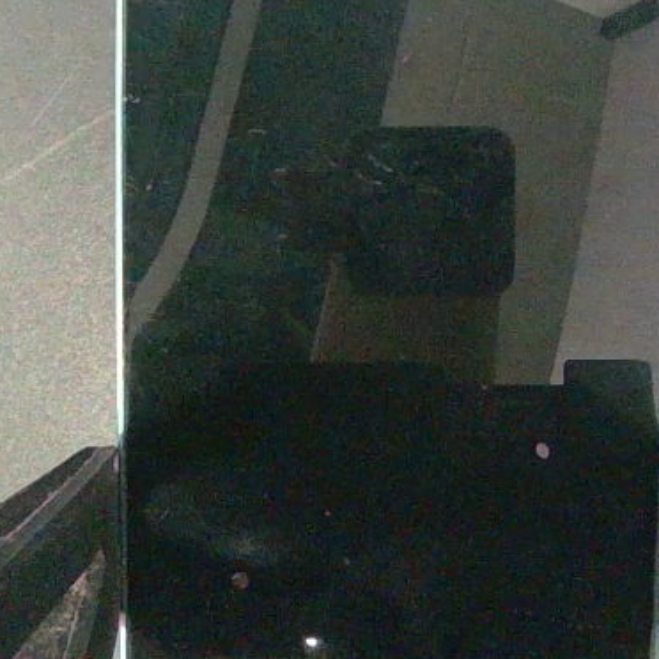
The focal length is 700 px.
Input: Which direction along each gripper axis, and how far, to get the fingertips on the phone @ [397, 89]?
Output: Right 0.1 centimeters, up 5.1 centimeters and forward 1.6 centimeters.
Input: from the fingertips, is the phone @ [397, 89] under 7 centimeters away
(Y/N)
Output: Y.
